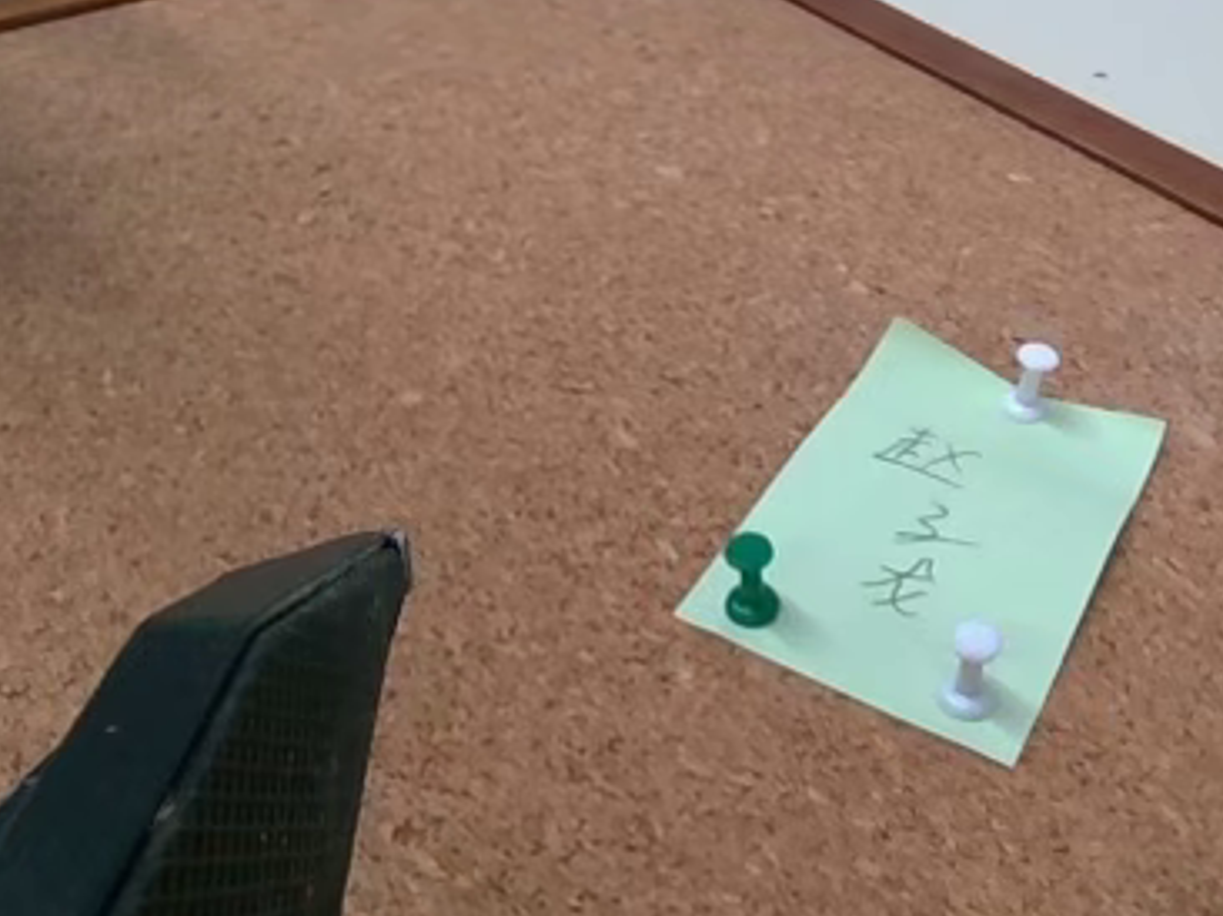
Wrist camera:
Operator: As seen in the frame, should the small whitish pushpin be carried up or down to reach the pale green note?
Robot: up
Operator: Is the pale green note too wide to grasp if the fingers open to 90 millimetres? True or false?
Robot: false
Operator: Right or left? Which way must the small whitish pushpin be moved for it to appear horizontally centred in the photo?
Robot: left
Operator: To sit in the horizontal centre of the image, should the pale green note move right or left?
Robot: left
